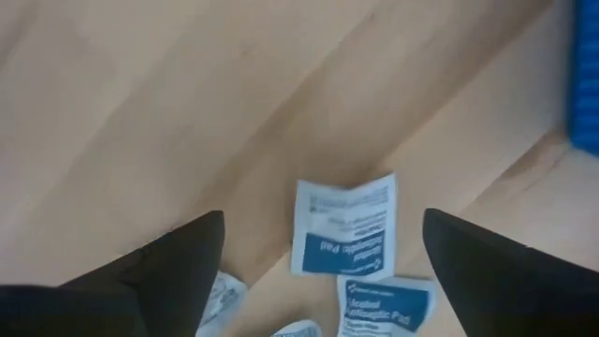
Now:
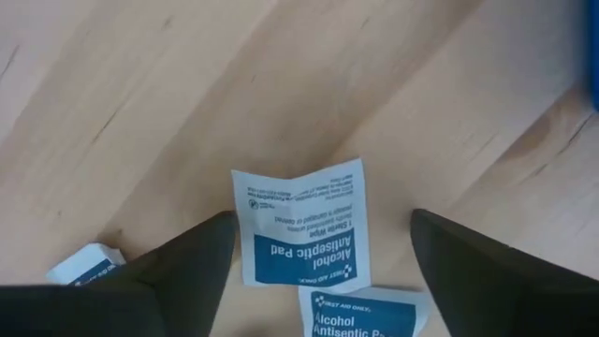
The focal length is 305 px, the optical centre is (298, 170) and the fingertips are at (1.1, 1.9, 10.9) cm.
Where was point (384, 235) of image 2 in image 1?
[407, 235]
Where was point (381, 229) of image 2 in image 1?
[405, 230]
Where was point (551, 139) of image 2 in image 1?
[539, 163]
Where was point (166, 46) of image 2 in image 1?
[243, 72]
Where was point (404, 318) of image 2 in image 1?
[419, 302]
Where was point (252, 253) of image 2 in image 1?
[302, 248]
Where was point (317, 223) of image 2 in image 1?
[361, 225]
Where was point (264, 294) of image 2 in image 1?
[309, 282]
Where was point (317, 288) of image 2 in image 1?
[352, 277]
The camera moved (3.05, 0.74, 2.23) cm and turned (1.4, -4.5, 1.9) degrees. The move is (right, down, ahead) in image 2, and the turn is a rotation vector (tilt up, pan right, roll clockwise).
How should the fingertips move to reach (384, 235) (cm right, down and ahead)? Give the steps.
Same point in image 1: (407, 235)
Lens distortion: small
With the camera's turn undone = (407, 235) rotated by (-1.4, 4.5, -1.9) degrees = (438, 241)
Shift in x = 438 - 384 = 54 px
Pixels from centre = 438 - 298 = 140 px
Depth = (focal length * move right - pixels from centre * move ahead) / shift = (305 * 3.05 - 140 * 2.23) / 54 = (930.25 - 312.2) / 54 = 618.05 / 54 = 11.4 cm
Right of the camera = (x - centre x) * depth / focal length = (384 - 298) * 11.4 / 305 = 3.2 cm
Down from the camera = (y - centre y) * depth / focal length = (235 - 170) * 11.4 / 305 = 2.4 cm
Offset = (right, down, depth) - fingertips = (3.2, 2.4, 11.4) - (1.1, 1.9, 10.9) = (2.1, 0.5, 0.5) cm
Would the fingertips close on that exact spot? maybe
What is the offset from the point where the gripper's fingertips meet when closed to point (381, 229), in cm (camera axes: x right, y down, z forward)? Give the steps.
Same point in image 1: (405, 230)
Lens distortion: small
With the camera's turn undone = (405, 230) rotated by (-1.4, 4.5, -1.9) degrees = (436, 236)
Shift in x = 436 - 381 = 55 px
Pixels from centre = 436 - 298 = 138 px
Depth = (focal length * move right - pixels from centre * move ahead) / shift = (305 * 3.05 - 138 * 2.23) / 55 = (930.25 - 307.74) / 55 = 622.51 / 55 = 11.3 cm
Right of the camera = (x - centre x) * depth / focal length = (381 - 298) * 11.3 / 305 = 3.1 cm
Down from the camera = (y - centre y) * depth / focal length = (229 - 170) * 11.3 / 305 = 2.2 cm
Offset = (right, down, depth) - fingertips = (3.1, 2.2, 11.3) - (1.1, 1.9, 10.9) = (2.0, 0.3, 0.4) cm
Would the fingertips close on that exact spot? maybe
